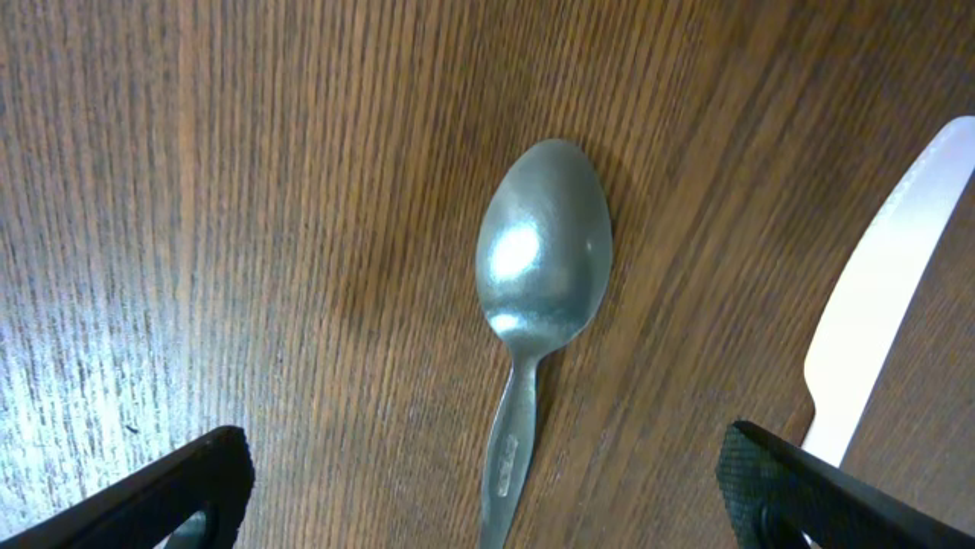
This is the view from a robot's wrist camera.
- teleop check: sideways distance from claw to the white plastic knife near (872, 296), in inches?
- right 4.1 in
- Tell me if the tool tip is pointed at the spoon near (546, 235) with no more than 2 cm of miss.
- no
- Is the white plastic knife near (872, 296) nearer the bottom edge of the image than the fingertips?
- no
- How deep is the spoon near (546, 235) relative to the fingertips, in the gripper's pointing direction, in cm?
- 2.1 cm
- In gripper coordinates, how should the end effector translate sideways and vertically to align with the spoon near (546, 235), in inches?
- right 0.5 in; up 1.4 in
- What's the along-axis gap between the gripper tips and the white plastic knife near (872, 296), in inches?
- 1.8 in
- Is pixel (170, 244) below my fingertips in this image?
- no
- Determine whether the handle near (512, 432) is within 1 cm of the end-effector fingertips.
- no
